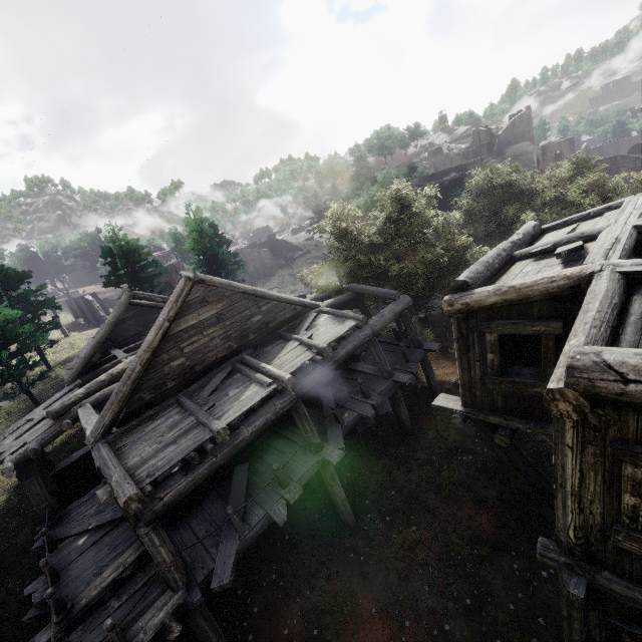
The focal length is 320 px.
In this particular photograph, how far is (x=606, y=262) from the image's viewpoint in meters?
4.64

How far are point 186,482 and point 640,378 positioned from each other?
27.0 ft

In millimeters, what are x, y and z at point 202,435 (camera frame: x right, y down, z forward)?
(-2997, 2896, 8094)

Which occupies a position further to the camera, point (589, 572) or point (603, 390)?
point (589, 572)

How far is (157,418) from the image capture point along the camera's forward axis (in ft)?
29.5

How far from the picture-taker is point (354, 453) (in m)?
13.1

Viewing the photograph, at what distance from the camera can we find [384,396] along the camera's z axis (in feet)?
39.3

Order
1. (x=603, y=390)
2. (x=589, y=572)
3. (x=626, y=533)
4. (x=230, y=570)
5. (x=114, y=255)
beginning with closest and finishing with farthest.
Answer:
(x=603, y=390)
(x=626, y=533)
(x=589, y=572)
(x=230, y=570)
(x=114, y=255)

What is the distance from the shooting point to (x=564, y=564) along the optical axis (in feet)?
13.8

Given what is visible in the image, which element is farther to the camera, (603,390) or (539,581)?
(539,581)

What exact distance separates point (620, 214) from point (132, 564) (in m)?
13.9

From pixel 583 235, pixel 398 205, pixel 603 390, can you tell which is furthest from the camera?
pixel 398 205

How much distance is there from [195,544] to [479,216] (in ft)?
73.6

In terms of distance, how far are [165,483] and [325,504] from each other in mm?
6310

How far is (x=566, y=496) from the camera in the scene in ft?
12.8

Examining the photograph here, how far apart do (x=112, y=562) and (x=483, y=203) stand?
2334 cm

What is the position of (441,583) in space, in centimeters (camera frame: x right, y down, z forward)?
(336, 729, 892)

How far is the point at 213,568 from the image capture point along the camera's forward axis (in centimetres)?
761

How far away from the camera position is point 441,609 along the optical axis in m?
8.48

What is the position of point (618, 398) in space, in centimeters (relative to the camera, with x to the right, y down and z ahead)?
(285, 75, 308)

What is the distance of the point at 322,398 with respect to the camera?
12312mm

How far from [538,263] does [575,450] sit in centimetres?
422

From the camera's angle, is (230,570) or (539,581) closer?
(230,570)
